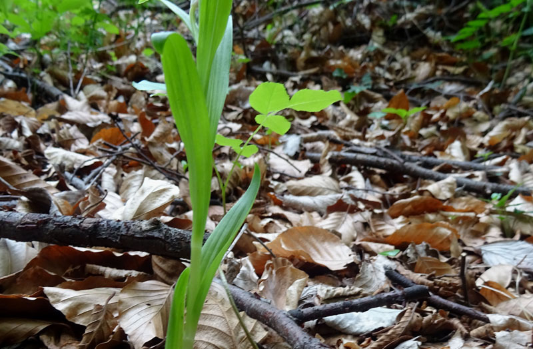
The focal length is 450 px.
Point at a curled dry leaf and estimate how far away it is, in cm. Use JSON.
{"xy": [312, 247], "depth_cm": 37.7}
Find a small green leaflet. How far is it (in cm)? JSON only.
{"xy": [236, 145], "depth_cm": 32.3}
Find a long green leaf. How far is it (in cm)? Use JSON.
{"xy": [223, 239], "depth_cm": 22.0}
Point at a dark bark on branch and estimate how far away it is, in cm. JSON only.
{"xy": [360, 304], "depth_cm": 28.0}
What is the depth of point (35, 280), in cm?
28.7
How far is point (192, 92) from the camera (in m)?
0.195
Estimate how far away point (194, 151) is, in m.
0.206
